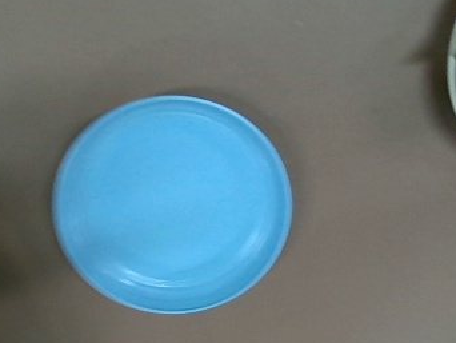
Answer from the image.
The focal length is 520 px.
From the image, the width of the blue plate is estimated at 20.1 cm.
The range from the camera to the blue plate is 45.0 cm.
